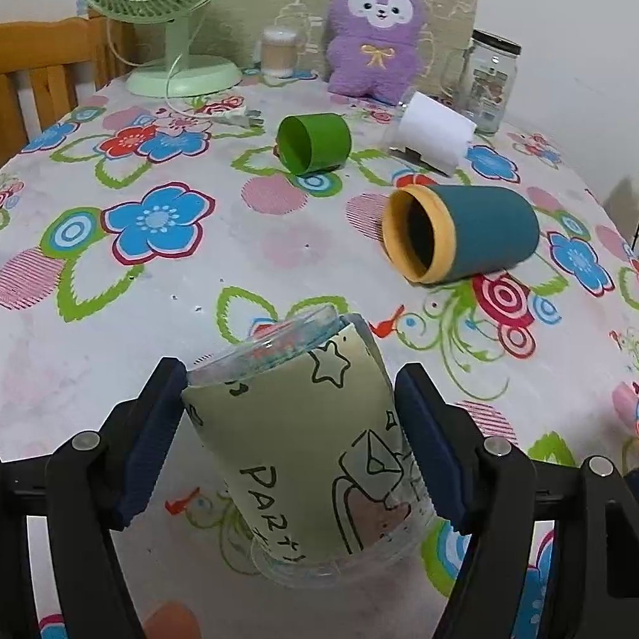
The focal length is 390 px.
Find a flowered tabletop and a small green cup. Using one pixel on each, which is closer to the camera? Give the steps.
Flowered tabletop: pixel (172, 280), depth ≈ 23.2 cm
Small green cup: pixel (314, 143), depth ≈ 30.1 cm
Depths: 23.2 < 30.1
Closer to the camera: flowered tabletop
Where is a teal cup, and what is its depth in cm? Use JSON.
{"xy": [461, 233], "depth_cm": 21.2}
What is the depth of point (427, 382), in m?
0.100
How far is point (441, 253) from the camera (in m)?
0.211
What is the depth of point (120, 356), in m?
0.189
